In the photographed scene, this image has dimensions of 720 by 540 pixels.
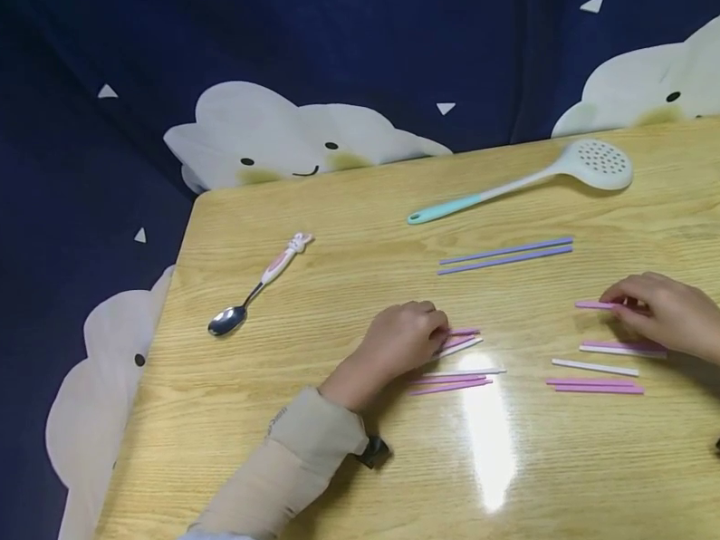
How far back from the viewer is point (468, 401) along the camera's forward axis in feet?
1.479

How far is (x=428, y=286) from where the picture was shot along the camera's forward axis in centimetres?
53.9

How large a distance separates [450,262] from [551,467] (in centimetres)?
27.8

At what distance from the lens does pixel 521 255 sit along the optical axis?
0.516 m

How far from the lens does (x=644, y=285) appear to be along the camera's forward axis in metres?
0.355

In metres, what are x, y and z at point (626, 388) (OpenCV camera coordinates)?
(0.271, 0.135, 0.407)

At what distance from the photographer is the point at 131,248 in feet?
2.009

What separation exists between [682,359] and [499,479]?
0.229 m

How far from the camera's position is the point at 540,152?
1.907ft

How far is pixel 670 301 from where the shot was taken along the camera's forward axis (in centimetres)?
33.6

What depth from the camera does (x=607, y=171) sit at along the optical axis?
50.8 cm

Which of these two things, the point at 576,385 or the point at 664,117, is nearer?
the point at 576,385

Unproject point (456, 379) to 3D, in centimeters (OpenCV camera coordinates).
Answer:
(10.7, 13.4, 46.8)

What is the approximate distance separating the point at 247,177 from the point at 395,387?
44.6 centimetres

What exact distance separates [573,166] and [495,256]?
0.536 ft

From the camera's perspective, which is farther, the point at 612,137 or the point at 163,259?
the point at 163,259

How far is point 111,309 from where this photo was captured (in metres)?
0.572

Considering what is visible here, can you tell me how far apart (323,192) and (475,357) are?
1.198 ft

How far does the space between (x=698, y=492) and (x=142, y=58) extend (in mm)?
776

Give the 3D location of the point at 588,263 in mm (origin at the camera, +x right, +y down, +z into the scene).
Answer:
(272, -8, 483)

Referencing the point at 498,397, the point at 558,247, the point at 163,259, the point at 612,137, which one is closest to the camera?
the point at 498,397

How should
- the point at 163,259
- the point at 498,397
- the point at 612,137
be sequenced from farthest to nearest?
the point at 163,259
the point at 612,137
the point at 498,397

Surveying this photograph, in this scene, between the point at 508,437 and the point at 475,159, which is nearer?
the point at 508,437
